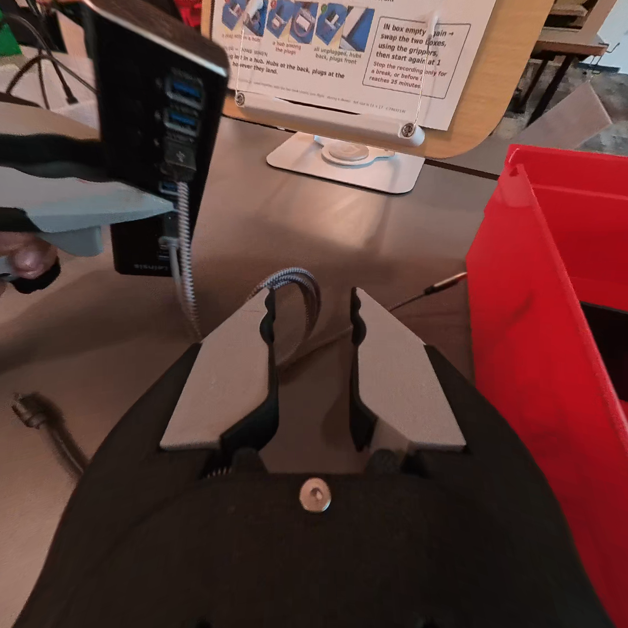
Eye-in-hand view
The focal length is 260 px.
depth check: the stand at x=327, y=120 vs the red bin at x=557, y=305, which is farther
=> The stand.
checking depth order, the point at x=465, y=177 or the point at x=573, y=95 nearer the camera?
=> The point at x=465, y=177.
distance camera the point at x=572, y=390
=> Approx. 4 inches.
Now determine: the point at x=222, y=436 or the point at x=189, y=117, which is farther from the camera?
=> The point at x=189, y=117.
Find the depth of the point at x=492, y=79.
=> Approx. 9 inches.
